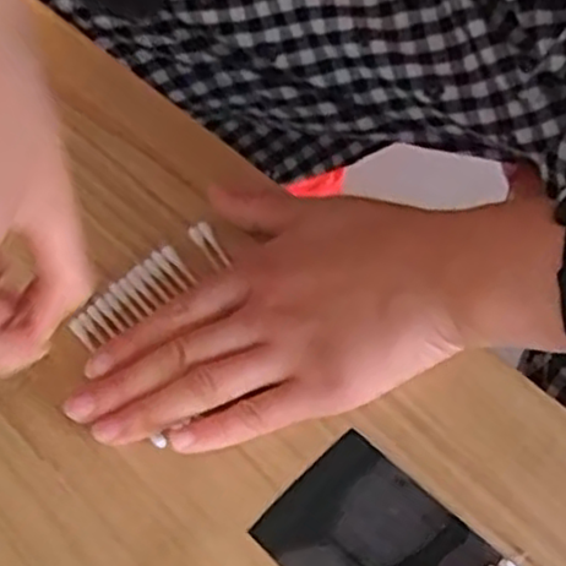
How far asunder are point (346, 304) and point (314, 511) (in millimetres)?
82

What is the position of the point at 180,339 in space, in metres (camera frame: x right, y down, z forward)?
(-0.041, 0.024, 0.347)

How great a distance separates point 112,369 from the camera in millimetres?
352

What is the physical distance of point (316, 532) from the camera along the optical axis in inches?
12.66

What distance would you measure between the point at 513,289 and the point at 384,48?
197 millimetres

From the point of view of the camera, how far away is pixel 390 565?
31.2 cm

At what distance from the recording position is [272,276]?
35.1cm

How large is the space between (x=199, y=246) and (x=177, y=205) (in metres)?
0.023

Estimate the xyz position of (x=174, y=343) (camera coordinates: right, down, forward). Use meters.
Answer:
(-0.043, 0.025, 0.346)

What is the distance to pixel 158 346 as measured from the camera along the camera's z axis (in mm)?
350

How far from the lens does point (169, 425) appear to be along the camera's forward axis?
343 millimetres

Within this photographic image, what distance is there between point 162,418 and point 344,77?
0.738ft

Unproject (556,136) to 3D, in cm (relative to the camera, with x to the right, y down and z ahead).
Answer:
(13.2, -6.9, 41.8)

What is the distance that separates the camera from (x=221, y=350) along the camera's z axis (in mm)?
342

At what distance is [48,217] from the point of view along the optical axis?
294 mm

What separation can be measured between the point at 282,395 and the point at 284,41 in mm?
228

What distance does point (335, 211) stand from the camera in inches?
14.28

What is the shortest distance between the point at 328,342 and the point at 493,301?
66mm
